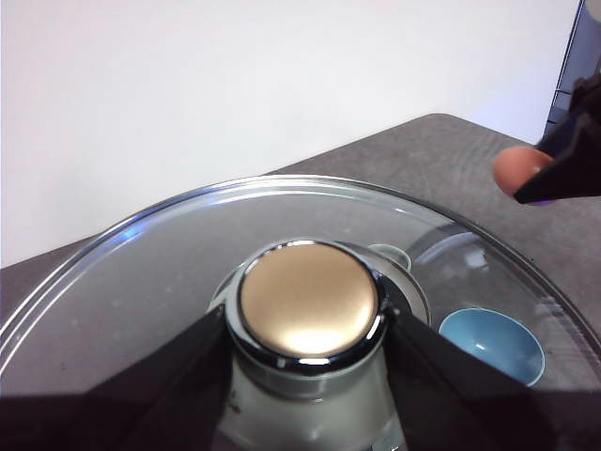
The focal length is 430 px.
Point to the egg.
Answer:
[517,171]

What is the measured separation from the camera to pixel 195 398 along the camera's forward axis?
0.307ft

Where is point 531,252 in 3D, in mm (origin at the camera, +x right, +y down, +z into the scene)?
(377, 44, 721)

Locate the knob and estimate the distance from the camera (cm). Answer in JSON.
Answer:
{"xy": [308, 298], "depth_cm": 10.7}

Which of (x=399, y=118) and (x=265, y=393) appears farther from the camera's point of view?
(x=399, y=118)

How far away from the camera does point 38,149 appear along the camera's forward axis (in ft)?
2.29

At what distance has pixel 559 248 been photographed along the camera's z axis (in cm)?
72.5

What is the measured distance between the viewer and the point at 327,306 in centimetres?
10.5

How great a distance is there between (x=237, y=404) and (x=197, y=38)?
30.53 inches

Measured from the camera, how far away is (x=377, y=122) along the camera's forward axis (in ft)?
3.72

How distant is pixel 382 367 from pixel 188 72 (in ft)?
2.56

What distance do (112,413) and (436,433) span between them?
0.06 m

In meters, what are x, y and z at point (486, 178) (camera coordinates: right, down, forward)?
(0.386, -0.101, 0.919)

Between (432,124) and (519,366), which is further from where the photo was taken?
(432,124)

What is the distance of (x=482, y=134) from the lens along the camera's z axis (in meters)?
1.10

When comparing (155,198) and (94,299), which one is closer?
(94,299)

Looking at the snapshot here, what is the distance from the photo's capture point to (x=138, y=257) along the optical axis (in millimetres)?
203

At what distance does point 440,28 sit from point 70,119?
88.9cm

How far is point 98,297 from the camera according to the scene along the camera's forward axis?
0.19 meters
